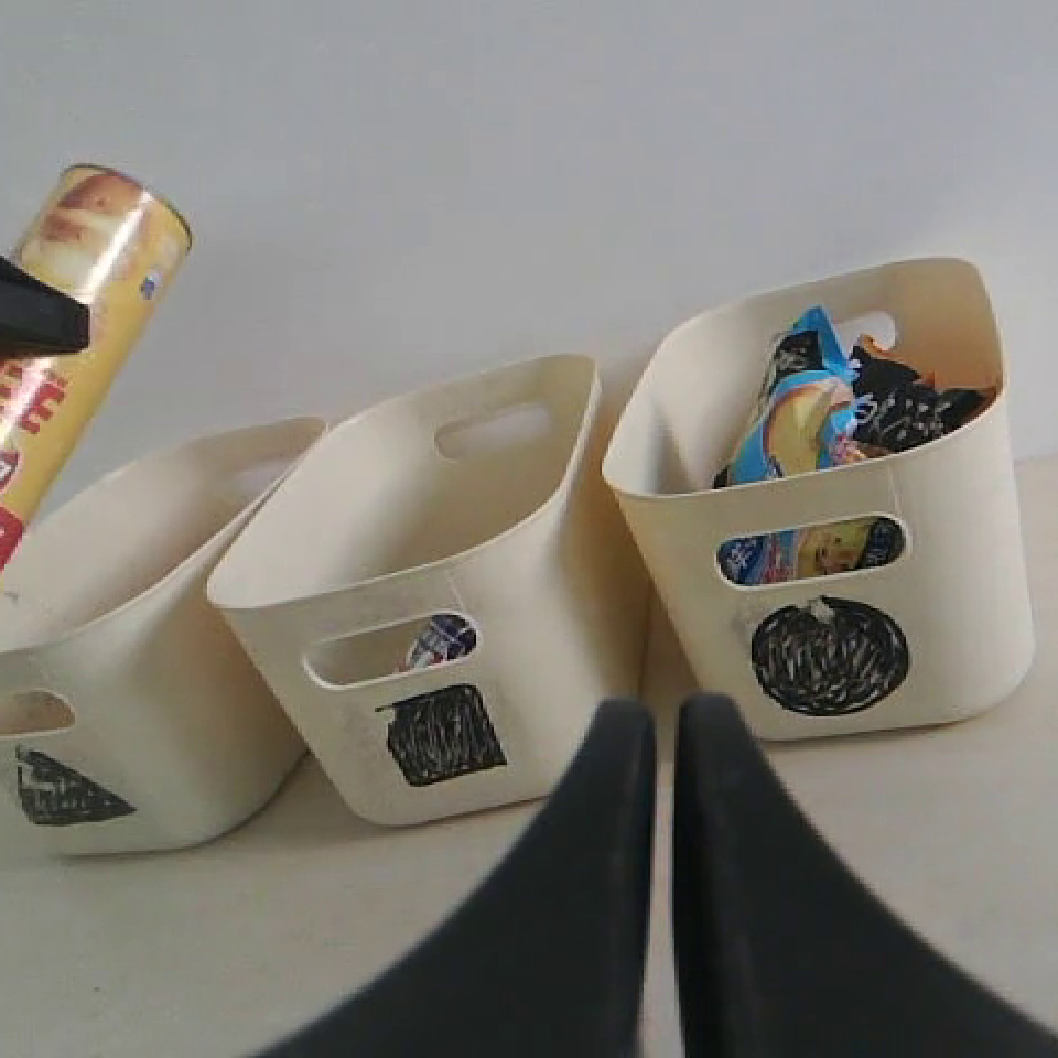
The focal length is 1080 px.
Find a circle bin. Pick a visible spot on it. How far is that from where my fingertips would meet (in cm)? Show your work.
Where the fingertips would meet: pixel (664, 770), depth ≈ 12.0 cm
Circle bin: pixel (918, 640), depth ≈ 46.2 cm
Forward = object depth − fingertip depth = 46.2 − 12.0 = 34.2 cm
Right of the fingertips ≈ 10.6 cm
Down from the fingertips ≈ 3.5 cm
Distance = √(forward² + right² + down²) = √(34.2² + 10.6² + 3.5²) = 36.0 cm
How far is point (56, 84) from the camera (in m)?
0.643
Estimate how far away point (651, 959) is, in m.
0.100
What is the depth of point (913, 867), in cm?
41.9
